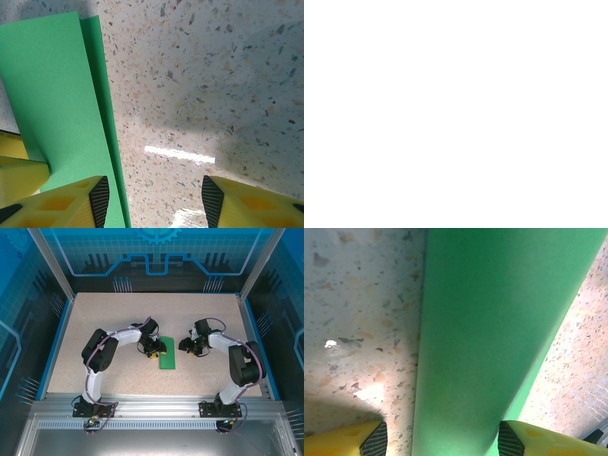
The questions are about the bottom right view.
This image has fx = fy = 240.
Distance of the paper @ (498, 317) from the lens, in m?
0.069 metres.
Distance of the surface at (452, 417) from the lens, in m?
0.087 metres.
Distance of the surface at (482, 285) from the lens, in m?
0.063 metres.
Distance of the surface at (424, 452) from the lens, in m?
0.100 metres.
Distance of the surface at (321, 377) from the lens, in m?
0.063 metres.
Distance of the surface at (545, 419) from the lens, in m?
0.215 metres.
